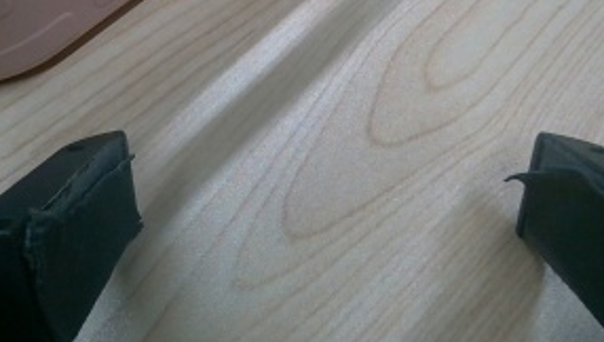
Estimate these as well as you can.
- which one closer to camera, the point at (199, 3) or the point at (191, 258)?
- the point at (191, 258)
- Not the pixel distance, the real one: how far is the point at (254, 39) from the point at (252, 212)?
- about 1.9 inches
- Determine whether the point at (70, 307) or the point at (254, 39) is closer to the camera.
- the point at (70, 307)
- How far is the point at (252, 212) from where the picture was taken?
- about 3.9 inches
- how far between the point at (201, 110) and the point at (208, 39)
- about 0.9 inches
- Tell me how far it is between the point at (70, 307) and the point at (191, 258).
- about 1.2 inches
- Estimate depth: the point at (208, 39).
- about 4.6 inches
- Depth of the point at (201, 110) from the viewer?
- about 4.3 inches
